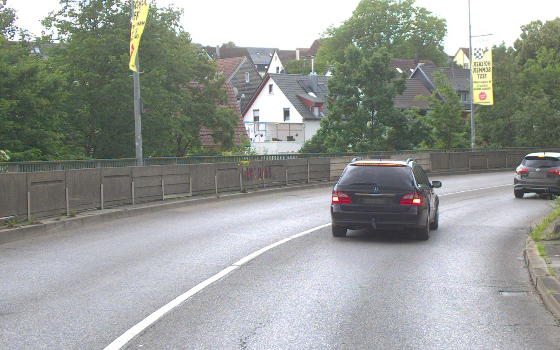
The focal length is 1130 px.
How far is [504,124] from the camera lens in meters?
75.3

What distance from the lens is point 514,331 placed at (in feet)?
33.4

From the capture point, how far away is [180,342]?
366 inches

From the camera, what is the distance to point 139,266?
49.7ft

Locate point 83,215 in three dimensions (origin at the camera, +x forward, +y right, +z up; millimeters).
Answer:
(22025, -3825, -779)

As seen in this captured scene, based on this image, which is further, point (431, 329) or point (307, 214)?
point (307, 214)

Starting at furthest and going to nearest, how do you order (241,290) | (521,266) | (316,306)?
(521,266) → (241,290) → (316,306)

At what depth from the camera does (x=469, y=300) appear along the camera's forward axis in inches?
493

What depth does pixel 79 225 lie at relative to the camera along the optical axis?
69.6 ft

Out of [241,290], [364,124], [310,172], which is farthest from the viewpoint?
[364,124]

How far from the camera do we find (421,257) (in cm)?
1737

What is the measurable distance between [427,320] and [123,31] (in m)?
30.4

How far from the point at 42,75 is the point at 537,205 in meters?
15.2

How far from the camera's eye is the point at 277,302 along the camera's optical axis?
12.2 m

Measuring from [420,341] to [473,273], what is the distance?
19.4 feet

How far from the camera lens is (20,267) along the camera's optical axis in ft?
48.7

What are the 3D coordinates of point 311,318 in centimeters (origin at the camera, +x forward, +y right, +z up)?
(1088, 31, -137)

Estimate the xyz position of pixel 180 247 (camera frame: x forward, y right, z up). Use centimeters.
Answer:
(1811, -160, -116)

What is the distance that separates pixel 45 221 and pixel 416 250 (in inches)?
258

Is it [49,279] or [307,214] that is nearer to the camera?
[49,279]

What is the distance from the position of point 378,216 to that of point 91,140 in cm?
2396

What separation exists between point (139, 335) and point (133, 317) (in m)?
0.88

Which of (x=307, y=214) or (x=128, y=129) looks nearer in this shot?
(x=307, y=214)
